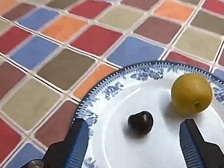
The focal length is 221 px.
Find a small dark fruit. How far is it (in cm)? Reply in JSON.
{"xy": [141, 123], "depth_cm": 22.8}
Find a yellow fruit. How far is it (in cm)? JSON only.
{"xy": [190, 93], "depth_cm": 23.3}
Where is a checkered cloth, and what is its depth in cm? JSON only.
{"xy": [100, 39], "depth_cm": 36.1}
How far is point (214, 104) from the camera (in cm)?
26.3
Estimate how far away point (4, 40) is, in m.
0.362
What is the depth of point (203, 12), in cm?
42.6
